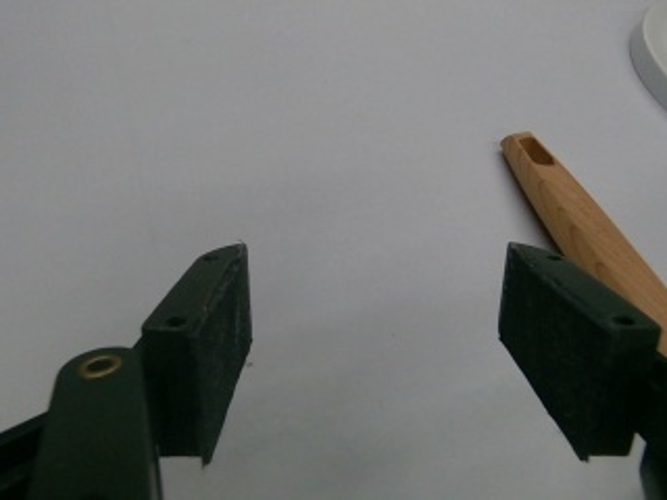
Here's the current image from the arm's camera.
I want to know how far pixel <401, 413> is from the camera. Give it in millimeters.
138

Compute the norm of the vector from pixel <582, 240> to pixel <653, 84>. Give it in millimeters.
163

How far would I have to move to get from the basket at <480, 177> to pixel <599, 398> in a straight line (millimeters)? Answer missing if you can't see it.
missing

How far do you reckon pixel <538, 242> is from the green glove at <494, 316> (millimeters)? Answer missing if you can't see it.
missing

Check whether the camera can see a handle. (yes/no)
yes

